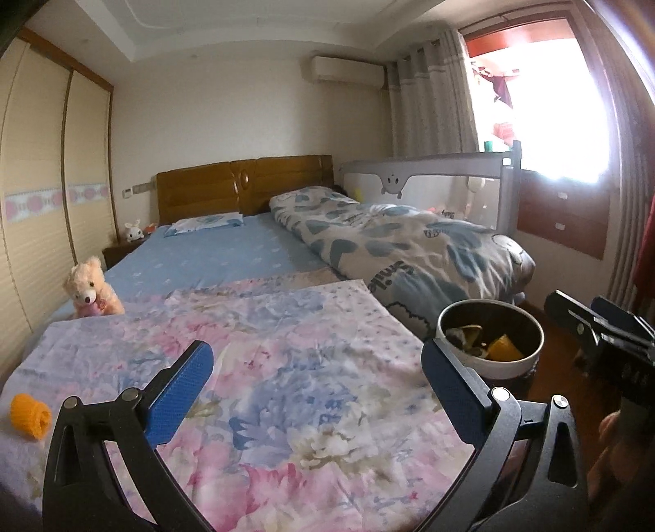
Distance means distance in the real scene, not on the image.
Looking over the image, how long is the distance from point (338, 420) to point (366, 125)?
9.403ft

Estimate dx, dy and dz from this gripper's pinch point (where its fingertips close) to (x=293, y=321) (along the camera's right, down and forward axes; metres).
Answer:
(-0.039, 0.060, 0.317)

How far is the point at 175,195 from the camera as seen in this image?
2098 millimetres

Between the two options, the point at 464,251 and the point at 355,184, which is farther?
the point at 355,184

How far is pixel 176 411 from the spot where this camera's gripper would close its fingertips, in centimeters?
8.0

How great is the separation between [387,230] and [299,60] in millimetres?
2383

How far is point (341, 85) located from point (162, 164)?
2.050 meters

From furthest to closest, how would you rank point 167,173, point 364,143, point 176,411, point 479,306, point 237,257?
1. point 364,143
2. point 167,173
3. point 237,257
4. point 479,306
5. point 176,411

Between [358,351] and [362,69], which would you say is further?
[362,69]

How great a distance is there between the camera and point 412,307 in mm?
553

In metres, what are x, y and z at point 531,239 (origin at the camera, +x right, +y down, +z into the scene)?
(1.452, -0.199, 1.229)

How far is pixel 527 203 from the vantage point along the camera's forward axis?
47.63 inches

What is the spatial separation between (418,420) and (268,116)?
2644mm

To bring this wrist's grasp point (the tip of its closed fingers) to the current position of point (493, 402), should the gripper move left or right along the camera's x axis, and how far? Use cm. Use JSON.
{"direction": "right", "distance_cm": 5.7}

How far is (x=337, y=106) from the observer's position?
7.545ft

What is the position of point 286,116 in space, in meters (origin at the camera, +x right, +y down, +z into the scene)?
(-0.293, -1.545, 2.214)

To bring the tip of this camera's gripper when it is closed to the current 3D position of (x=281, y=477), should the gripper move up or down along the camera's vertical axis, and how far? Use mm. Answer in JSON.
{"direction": "down", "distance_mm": 157}

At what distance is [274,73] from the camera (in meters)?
2.025

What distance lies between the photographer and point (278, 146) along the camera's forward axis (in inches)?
90.20

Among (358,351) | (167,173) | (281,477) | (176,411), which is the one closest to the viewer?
(176,411)

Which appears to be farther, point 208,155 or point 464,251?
point 208,155

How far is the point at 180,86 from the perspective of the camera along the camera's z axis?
1.800 metres

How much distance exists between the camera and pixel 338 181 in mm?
2460

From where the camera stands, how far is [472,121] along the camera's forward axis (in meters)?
1.368

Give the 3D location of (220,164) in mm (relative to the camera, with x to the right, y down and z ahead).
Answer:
(-910, -1002, 2150)

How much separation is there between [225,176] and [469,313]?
7.624 feet

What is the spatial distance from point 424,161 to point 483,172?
422 millimetres
